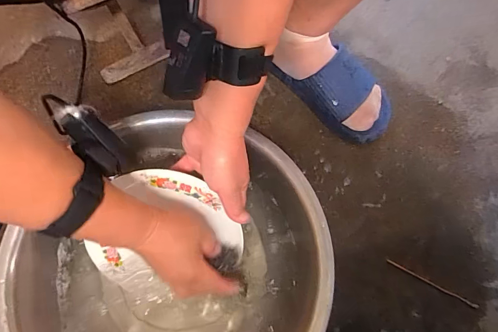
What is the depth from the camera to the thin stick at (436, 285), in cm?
49.0
